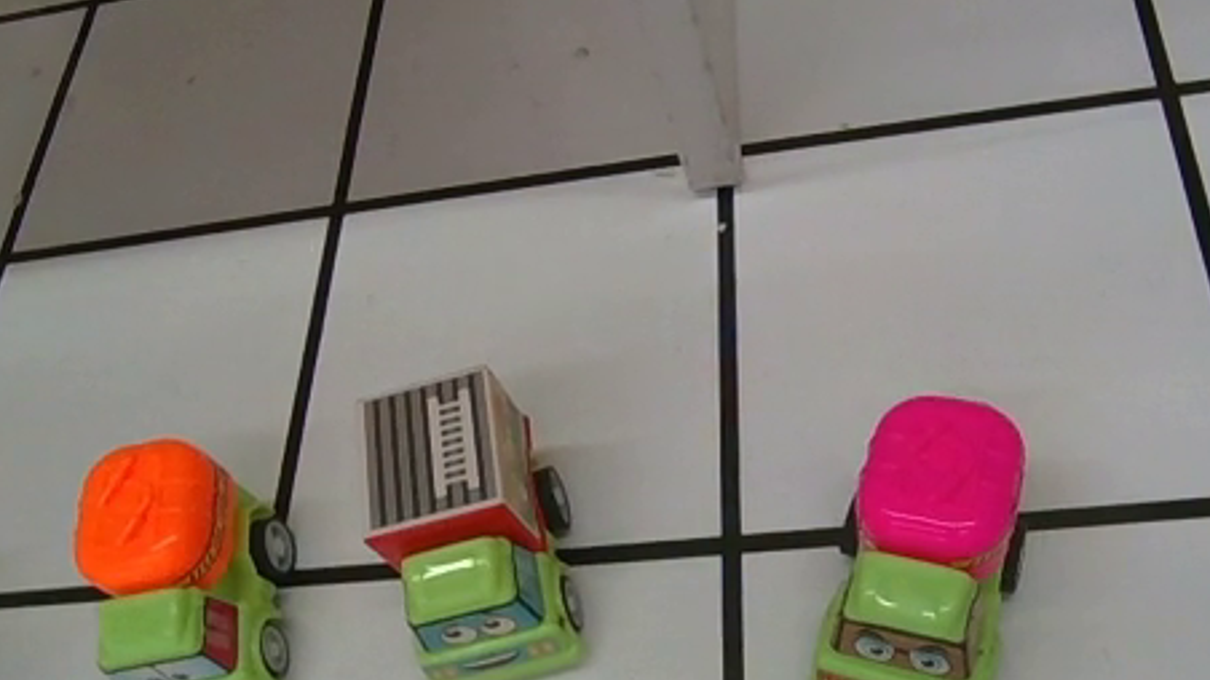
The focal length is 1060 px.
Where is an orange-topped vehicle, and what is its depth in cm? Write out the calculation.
Pixel: (191, 558)
Edge pixels: (110, 598), (296, 558)
Span in pixels = √((296 − 110)² + (598 − 558)²) = 190 px
Actual span ≈ 3.7 cm
Depth = focal length × actual span ÷ span in pixels = 1060 × 3.7 ÷ 190 = 20.6 cm
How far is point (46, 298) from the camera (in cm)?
27.6
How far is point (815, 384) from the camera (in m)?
0.219
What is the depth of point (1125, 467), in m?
0.198
